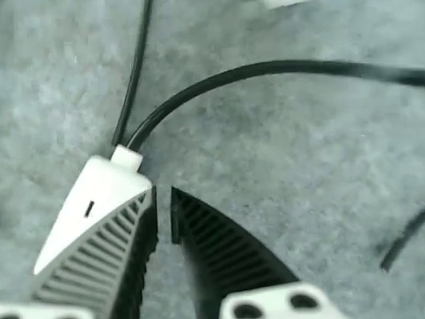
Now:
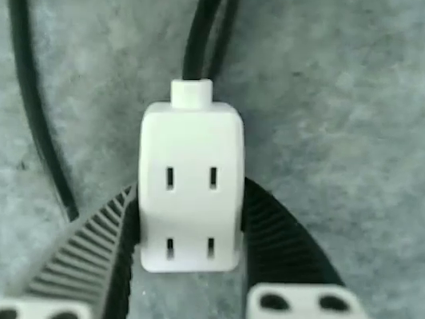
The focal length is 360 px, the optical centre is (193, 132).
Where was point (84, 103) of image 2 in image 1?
[13, 142]
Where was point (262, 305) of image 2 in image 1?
on the gripper
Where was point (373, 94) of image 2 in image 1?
[229, 155]
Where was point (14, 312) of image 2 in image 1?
on the gripper
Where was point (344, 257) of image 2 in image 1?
hidden
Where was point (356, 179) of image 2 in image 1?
hidden
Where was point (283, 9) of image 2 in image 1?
[165, 90]
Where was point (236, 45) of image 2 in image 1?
[132, 111]
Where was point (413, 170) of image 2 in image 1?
[261, 214]
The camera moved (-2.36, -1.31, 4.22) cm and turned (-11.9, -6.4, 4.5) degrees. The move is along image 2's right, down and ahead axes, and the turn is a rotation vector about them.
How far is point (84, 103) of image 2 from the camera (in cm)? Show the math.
In image 1: (13, 142)
Lens distortion: small
Without the rotation = (13, 142) rotated by (11.9, 6.4, -4.5) degrees = (57, 80)
Parallax in x = 57 - 84 = -27 px
Pixels from centre = 57 - 193 = -136 px
Depth = (focal length × move right - pixels from centre × move ahead) / parallax = (360 × (-2.36) - (-136) × 4.22) / (-27) = (-849.6 - (-573.92)) / (-27) = -275.68 / (-27) = 10.2 cm
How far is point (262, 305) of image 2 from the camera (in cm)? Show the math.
In image 1: it moves with the camera, so can't triangulate
Depth ≈ 7.2 cm
